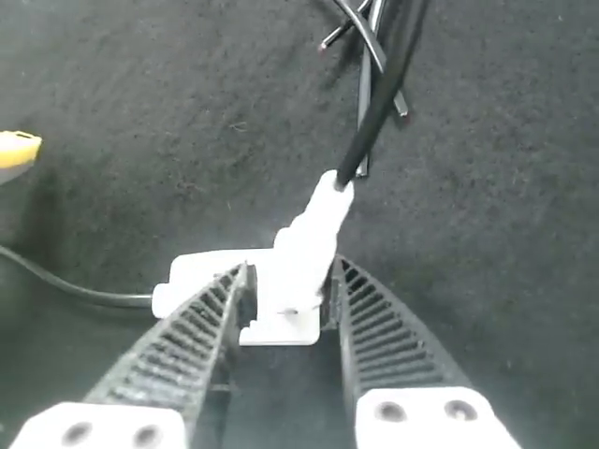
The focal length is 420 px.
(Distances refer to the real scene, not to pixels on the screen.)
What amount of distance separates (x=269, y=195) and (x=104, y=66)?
4.04 inches

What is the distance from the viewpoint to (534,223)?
0.147m

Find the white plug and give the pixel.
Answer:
(309,234)

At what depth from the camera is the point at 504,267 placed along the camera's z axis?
14.4 centimetres

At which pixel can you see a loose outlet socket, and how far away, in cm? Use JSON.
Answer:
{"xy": [201, 271], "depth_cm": 14.7}

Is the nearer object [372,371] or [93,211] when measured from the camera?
[372,371]

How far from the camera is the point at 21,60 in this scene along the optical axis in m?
0.205

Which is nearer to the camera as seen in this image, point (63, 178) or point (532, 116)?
point (532, 116)

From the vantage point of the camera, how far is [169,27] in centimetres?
19.6

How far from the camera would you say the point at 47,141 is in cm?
18.8

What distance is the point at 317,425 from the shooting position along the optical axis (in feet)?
0.456

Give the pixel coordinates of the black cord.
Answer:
(373,112)

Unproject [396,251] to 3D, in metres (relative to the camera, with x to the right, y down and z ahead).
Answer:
(0.036, 0.012, 0.151)

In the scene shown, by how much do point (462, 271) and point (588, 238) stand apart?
0.139ft

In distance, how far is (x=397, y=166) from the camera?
16.0 centimetres

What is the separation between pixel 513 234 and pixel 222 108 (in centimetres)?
12.2

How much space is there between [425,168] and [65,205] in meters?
0.145

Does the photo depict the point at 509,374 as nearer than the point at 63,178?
Yes

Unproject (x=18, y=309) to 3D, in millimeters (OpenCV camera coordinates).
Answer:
(-108, 36, 167)

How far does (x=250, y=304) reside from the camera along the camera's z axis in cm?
12.2
